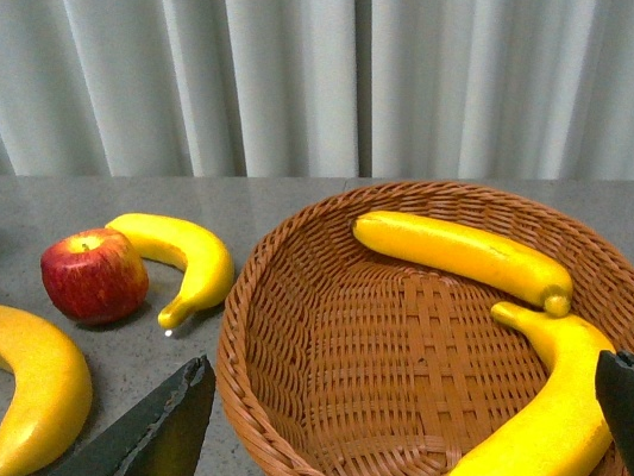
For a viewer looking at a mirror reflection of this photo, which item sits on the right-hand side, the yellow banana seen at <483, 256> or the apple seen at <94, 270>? the apple
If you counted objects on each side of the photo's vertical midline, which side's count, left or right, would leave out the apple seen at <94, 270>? right
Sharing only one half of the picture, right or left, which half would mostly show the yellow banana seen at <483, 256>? right
